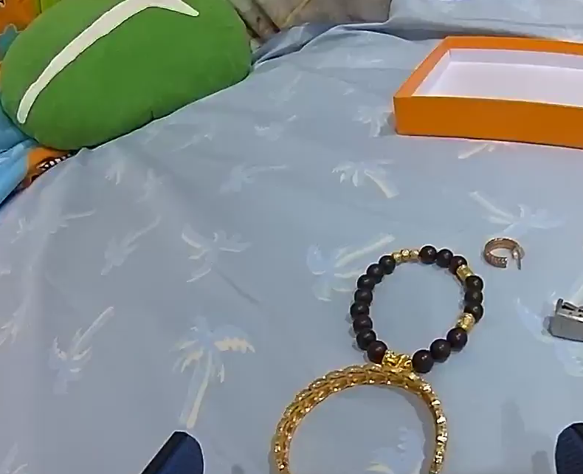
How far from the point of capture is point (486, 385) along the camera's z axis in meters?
0.143

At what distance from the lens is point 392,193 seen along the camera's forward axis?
263 mm

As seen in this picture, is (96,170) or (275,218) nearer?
(275,218)

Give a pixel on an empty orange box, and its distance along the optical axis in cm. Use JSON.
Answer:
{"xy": [532, 122], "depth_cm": 26.7}

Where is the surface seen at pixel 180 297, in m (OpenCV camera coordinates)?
(-0.058, 0.030, 0.231)

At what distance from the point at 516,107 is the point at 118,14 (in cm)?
52.3

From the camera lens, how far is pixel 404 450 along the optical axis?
13.2 centimetres

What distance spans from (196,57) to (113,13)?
0.145 m

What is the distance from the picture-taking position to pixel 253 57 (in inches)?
26.03

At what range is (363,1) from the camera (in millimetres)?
575

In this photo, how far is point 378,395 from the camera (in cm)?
15.3

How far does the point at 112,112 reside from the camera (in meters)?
0.522

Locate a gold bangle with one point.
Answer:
(294, 435)

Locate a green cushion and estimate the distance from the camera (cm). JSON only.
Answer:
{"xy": [118, 57], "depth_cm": 52.3}

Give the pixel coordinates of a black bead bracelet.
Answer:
(367,286)

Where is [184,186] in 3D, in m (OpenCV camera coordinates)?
(-0.083, -0.040, 0.344)

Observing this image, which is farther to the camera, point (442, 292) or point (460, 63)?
point (460, 63)

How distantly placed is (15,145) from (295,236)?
477mm

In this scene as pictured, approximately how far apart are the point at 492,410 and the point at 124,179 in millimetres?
361

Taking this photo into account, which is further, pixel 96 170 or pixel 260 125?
pixel 96 170

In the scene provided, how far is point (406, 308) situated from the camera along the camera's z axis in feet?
0.604
